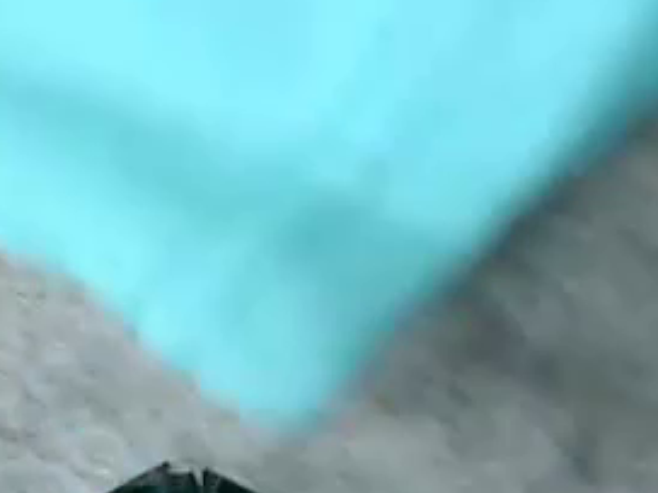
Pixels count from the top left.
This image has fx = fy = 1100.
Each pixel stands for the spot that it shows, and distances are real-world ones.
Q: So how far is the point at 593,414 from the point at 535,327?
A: ~0.017 m
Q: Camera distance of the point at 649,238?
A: ~0.141 m
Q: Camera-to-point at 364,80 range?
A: ~0.135 m
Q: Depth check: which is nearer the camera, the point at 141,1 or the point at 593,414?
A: The point at 141,1
